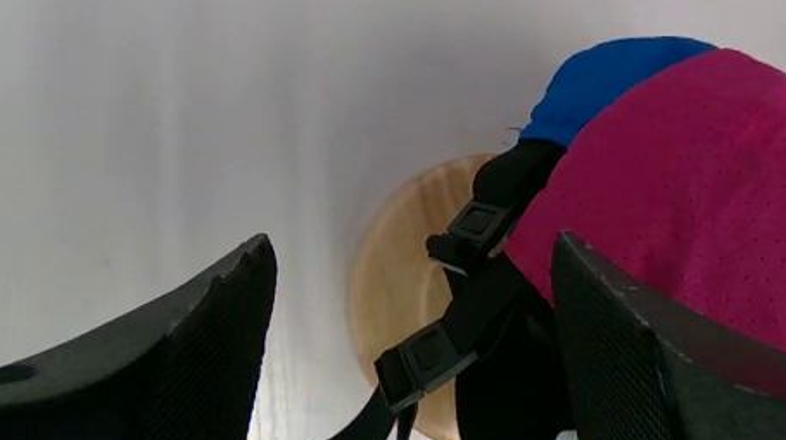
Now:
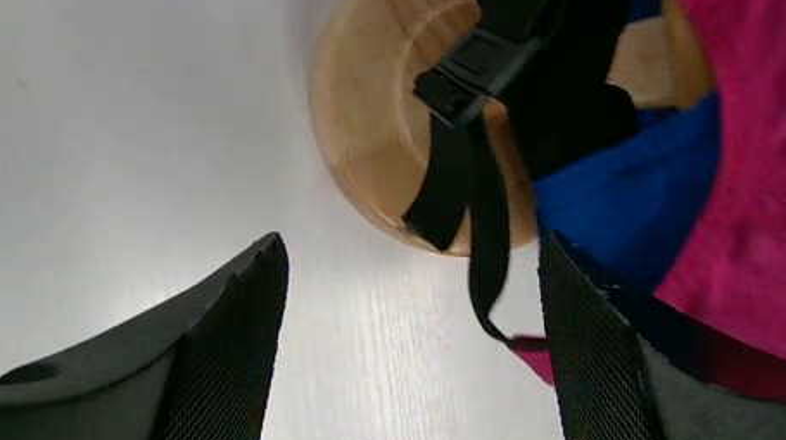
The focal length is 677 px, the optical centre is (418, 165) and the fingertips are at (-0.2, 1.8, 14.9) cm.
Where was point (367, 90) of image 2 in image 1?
[395, 290]
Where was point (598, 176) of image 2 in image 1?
out of view
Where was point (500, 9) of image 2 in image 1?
[456, 316]
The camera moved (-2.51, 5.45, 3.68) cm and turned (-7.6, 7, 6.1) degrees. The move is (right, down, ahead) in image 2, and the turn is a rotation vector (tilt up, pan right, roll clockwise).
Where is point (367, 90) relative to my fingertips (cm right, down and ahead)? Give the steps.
Match in image 1: (395, 290)
Lens distortion: small
With the camera's turn undone = (395, 290) rotated by (7.6, -7, -6.1) degrees = (321, 206)
Shift in y = 206 - 90 = 116 px
Pixels from centre = 206 - 165 = 41 px
Depth = (focal length × move down - pixels from centre × move ahead) / shift = (677 × 5.45 - 41 × 3.68) / 116 = (3689.65 - 150.88) / 116 = 3538.77 / 116 = 30.5 cm
Right of the camera = (x - centre x) × depth / focal length = (367 - 418) × 30.5 / 677 = -2.3 cm
Down from the camera = (y - centre y) × depth / focal length = (90 - 165) × 30.5 / 677 = -3.4 cm
From the fingertips = (right, down, depth) - fingertips = (-2.3, -3.4, 30.5) - (-0.2, 1.8, 14.9) = (-2.1, -5.2, 15.6) cm
Between the fingers? no
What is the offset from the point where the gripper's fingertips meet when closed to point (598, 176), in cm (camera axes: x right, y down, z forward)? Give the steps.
Match in image 1: out of view, so can't triangulate
Depth ≈ 14.4 cm
Right of the camera = (x - centre x) × depth / focal length = (598 - 418) × 14.4 / 677 = 3.8 cm
Down from the camera = (y - centre y) × depth / focal length = (176 - 165) × 14.4 / 677 = 0.2 cm
From the fingertips = (right, down, depth) - fingertips = (3.8, 0.2, 14.4) - (-0.2, 1.8, 14.9) = (4.0, -1.6, -0.5) cm
Between the fingers? maybe
